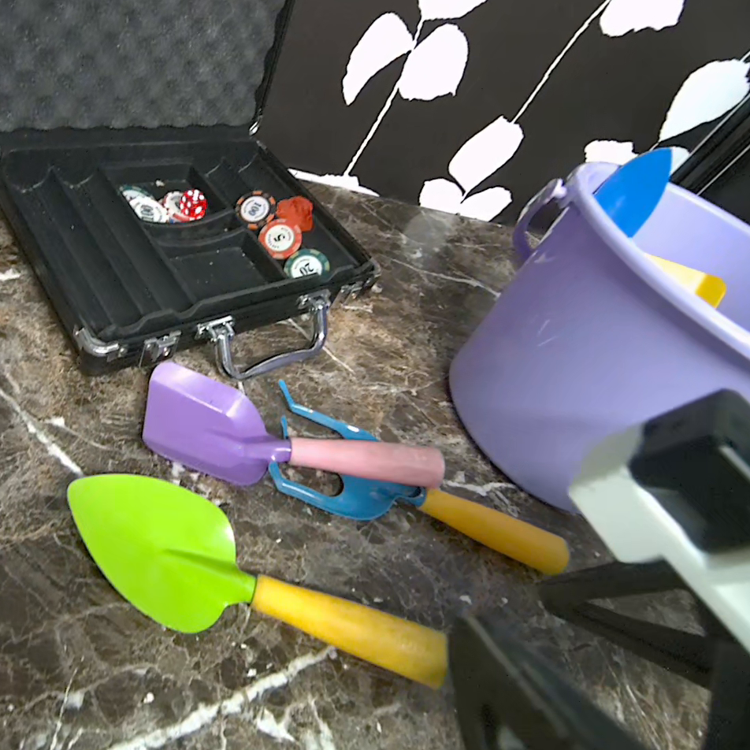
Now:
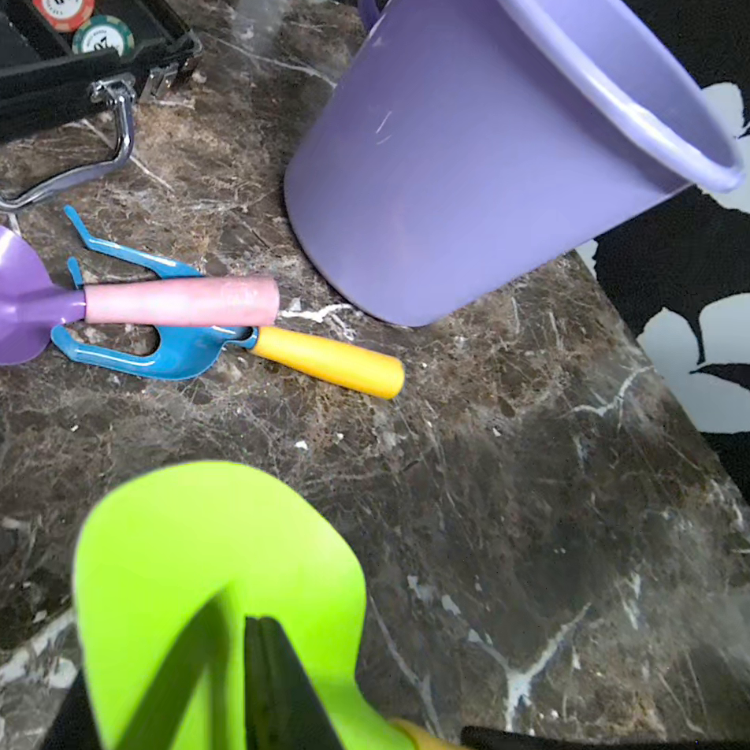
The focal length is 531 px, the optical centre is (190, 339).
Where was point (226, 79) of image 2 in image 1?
[398, 290]
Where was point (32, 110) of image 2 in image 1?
[259, 314]
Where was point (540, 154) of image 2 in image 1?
[678, 370]
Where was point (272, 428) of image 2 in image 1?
[437, 577]
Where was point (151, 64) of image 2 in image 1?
[342, 283]
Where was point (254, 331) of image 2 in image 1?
[421, 491]
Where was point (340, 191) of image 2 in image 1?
[499, 384]
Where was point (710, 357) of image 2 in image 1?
out of view
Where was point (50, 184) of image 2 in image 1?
[267, 363]
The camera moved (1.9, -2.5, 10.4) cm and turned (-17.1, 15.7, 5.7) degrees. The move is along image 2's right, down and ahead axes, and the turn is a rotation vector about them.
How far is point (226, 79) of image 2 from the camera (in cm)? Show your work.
Same point in image 1: (398, 290)
Lens distortion: small, but non-square pixels can throw off triangulation
Estimated depth ~ 43.0 cm
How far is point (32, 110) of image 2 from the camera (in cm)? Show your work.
Same point in image 1: (259, 314)
Lens distortion: small, but non-square pixels can throw off triangulation
Estimated depth ~ 27.9 cm
